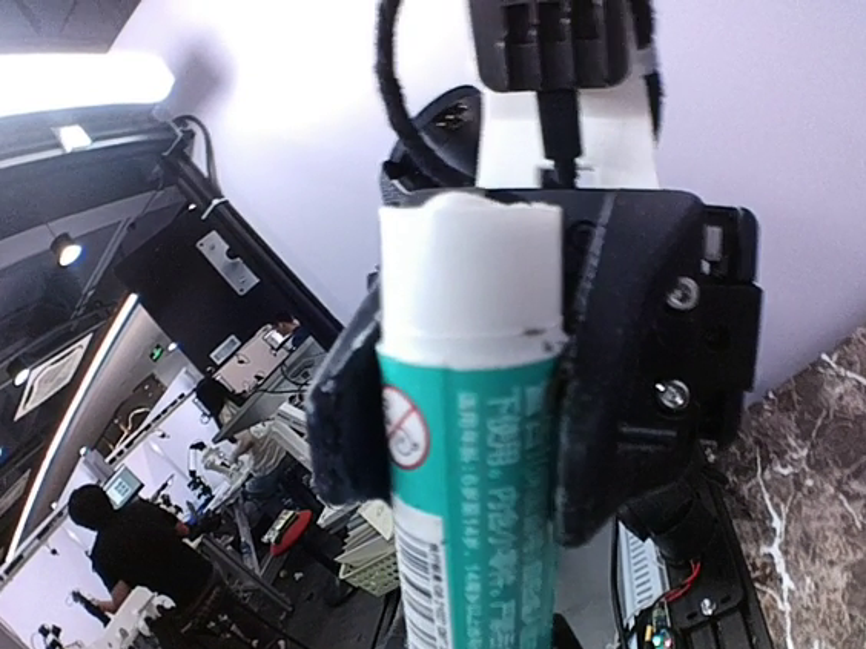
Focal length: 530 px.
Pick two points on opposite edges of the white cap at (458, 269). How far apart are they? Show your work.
Physical size ~ 2.2 cm
Edge pixels: (380, 273), (561, 266)
Size in the image = sqrt((561 - 380)**2 + (273 - 266)**2) = 181 px
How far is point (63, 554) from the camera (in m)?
2.277
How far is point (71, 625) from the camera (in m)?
2.076
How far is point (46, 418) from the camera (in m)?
3.723
